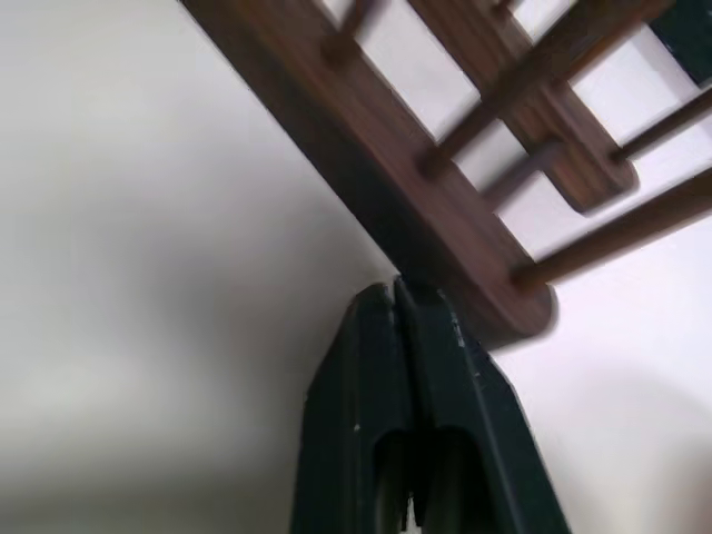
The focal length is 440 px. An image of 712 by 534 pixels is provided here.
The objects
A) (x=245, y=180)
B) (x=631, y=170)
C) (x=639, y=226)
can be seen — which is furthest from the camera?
(x=631, y=170)

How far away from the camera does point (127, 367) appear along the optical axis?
0.259ft

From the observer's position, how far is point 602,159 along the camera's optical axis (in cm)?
16.3

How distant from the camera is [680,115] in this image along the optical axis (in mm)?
145

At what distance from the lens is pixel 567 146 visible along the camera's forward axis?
0.544ft

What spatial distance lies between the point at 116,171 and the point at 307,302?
50mm

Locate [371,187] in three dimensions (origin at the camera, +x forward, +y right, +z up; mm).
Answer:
(101, 5, 18)

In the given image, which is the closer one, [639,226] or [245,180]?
[639,226]

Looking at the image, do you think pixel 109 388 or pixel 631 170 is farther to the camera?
pixel 631 170

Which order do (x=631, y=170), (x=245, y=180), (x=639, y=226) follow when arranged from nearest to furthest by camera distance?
(x=639, y=226)
(x=245, y=180)
(x=631, y=170)

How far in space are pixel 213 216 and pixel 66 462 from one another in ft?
0.175

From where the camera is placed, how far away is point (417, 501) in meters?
0.066

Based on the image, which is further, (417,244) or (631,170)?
(631,170)

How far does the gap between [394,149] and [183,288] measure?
54 millimetres

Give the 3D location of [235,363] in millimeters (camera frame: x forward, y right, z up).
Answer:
(87, -23, -19)

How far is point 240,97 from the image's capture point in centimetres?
11.2

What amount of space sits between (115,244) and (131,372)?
2.6 cm

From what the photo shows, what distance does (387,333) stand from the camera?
0.070m

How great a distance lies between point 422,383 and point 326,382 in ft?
0.047

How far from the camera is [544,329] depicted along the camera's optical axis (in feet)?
0.323

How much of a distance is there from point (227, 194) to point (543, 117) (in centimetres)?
12.2

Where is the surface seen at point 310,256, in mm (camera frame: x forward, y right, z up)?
(102, -9, 2)

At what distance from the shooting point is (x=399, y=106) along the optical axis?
0.343ft
